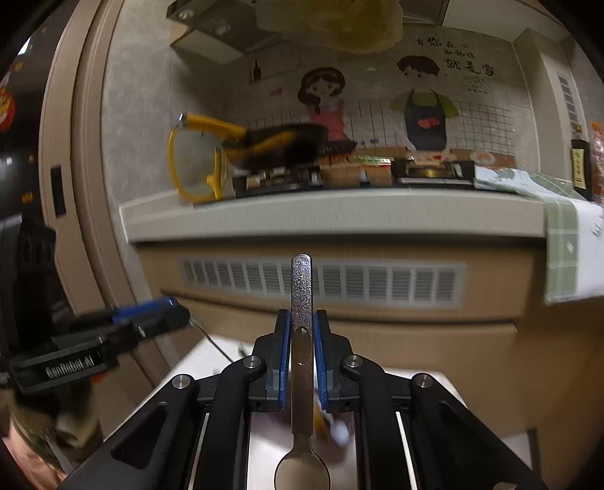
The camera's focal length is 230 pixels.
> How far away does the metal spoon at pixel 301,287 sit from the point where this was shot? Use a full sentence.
The estimated depth of the metal spoon at pixel 301,287 from the camera is 126 millimeters.
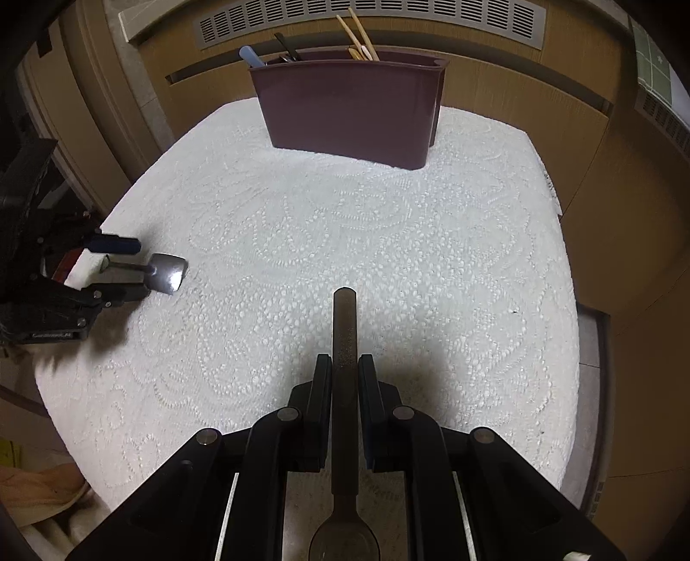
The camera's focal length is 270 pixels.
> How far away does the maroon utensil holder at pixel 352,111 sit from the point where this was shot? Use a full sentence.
The estimated depth of the maroon utensil holder at pixel 352,111 from the camera is 197 millimeters.
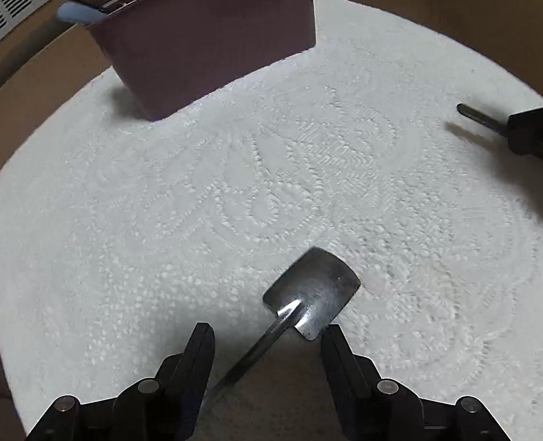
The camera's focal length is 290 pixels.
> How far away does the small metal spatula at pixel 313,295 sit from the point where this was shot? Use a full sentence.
The estimated depth of the small metal spatula at pixel 313,295 from the camera is 129 millimeters.
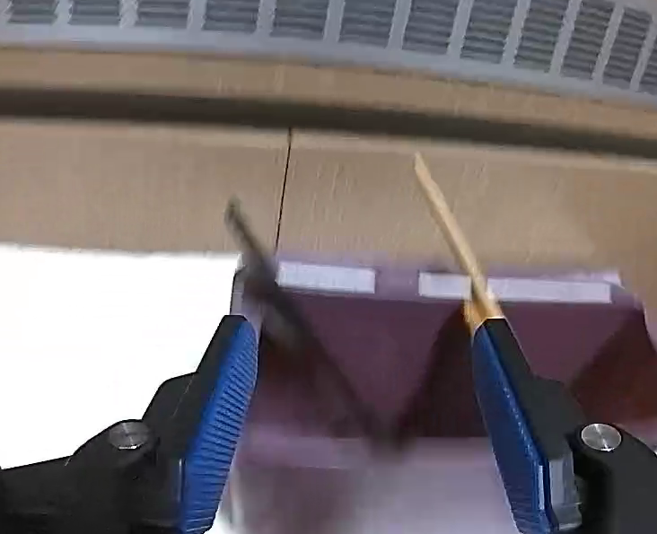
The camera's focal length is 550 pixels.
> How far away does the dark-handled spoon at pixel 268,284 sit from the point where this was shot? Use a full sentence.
The estimated depth of the dark-handled spoon at pixel 268,284 from the camera is 212 millimeters.
